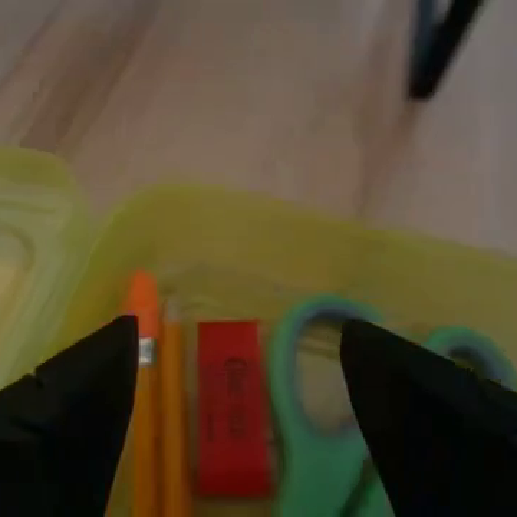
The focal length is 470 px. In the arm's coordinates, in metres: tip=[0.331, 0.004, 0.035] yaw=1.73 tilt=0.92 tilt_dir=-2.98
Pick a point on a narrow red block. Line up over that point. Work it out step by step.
Narrow red block: pixel (233, 447)
Where the gripper would land: (241, 387)
Error right in the picture ~ -0.003 m
Error up in the picture ~ -0.017 m
Picture right, in the arm's axes = (cos(yaw), sin(yaw)) = (cos(1.73), sin(1.73)) = (-0.159, 0.987)
Picture up, in the arm's axes = (-sin(yaw), cos(yaw)) = (-0.987, -0.159)
Move = error right * picture right + error up * picture up = -0.003 * (-0.159, 0.987) + (-0.017) * (-0.987, -0.159) = (0.017, 0.000) m
New position = tip + move = (0.331, 0.004) + (0.017, 0.000) = (0.348, 0.004) m
Distance to move = sqrt(0.017**2 + 0.000**2) = 0.017 m
Lined up already (within 0.02 m)? 0.017 < 0.02, so yes
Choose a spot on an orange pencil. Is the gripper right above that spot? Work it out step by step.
Orange pencil: pixel (140, 295)
Where the gripper would land: (241, 387)
Error right in the picture ~ -0.032 m
Error up in the picture ~ 0.028 m
Picture right, in the arm's axes = (cos(yaw), sin(yaw)) = (cos(1.73), sin(1.73)) = (-0.159, 0.987)
Picture up, in the arm's axes = (-sin(yaw), cos(yaw)) = (-0.987, -0.159)
Move = error right * picture right + error up * picture up = -0.032 * (-0.159, 0.987) + 0.028 * (-0.987, -0.159) = (-0.023, -0.036) m
New position = tip + move = (0.331, 0.004) + (-0.023, -0.036) = (0.308, -0.032) m
Distance to move = sqrt((-0.023)**2 + (-0.036)**2) = 0.043 m
Lined up (within 0.02 m)? 0.043 >= 0.02, so no
